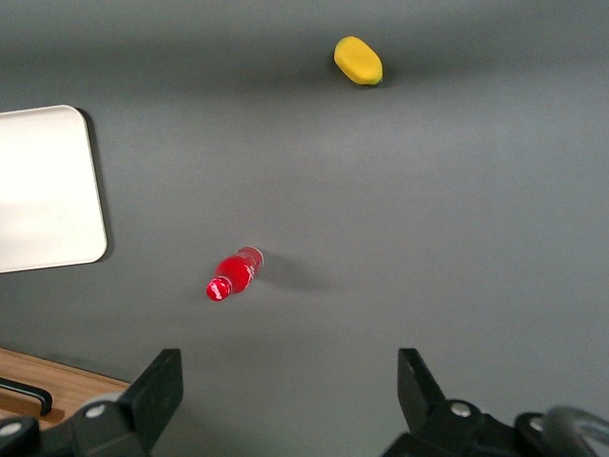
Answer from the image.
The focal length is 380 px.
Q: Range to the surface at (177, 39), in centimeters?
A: Around 58.2 cm.
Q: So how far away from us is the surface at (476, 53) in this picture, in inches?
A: About 22.3 in.
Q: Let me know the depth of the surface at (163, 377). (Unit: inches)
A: Close to 4.9 in.
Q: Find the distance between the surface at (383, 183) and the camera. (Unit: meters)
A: Looks like 0.599 m.
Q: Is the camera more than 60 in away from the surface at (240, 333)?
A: No.
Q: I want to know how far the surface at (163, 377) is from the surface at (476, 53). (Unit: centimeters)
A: Straight line: 61.4 cm.
